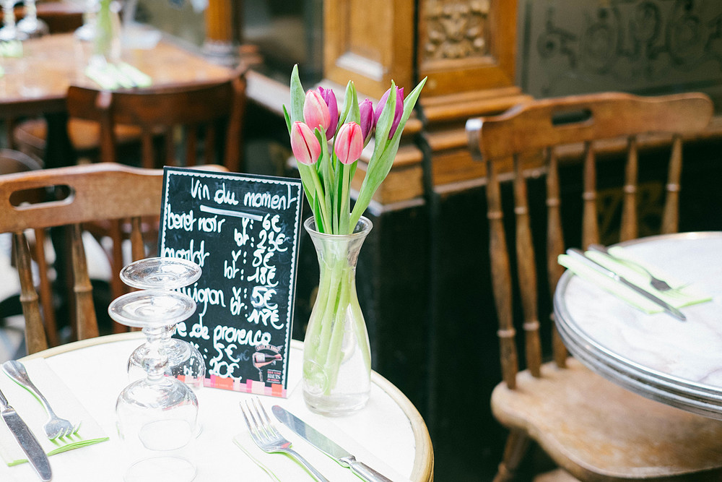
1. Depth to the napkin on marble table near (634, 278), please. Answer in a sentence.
The camera is separated from the napkin on marble table near (634, 278) by 1.46 m.
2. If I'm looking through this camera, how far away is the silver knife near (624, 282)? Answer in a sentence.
The camera's distance to the silver knife near (624, 282) comes out to 1.46 m.
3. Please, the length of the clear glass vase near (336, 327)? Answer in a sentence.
Based on the photo, the length of the clear glass vase near (336, 327) is estimated at 0.19 m.
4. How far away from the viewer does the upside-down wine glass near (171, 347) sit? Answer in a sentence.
Measured from the camera, the upside-down wine glass near (171, 347) is 1.10 m away.
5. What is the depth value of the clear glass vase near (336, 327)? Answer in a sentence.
Seen from the camera, the clear glass vase near (336, 327) lies at a depth of 1.17 m.
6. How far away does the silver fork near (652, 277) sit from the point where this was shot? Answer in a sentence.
The silver fork near (652, 277) has a depth from the camera of 1.47 m.
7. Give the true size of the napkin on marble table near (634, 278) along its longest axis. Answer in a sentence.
At full length, the napkin on marble table near (634, 278) measures close to 0.21 m.
